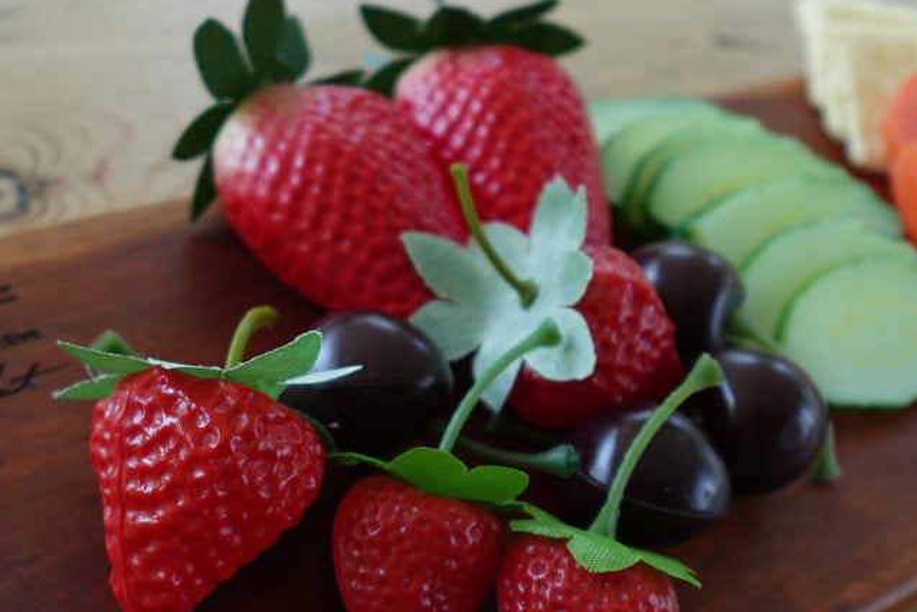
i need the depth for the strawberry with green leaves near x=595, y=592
20 centimetres
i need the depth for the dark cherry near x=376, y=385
21 centimetres
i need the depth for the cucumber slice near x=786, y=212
30 centimetres
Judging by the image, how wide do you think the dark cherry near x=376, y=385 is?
2 centimetres
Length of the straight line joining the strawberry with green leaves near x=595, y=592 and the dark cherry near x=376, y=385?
4 centimetres
